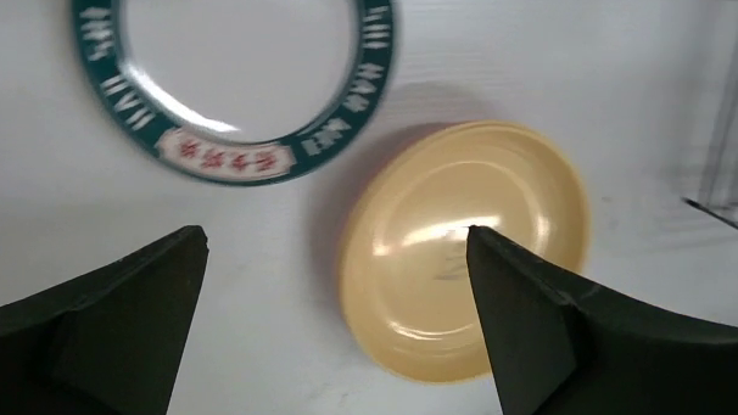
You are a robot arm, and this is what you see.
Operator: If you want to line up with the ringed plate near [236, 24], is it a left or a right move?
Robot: Left
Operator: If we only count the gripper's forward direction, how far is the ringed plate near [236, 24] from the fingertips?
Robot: About 16.9 cm
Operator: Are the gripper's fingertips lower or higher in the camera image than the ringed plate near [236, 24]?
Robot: Lower
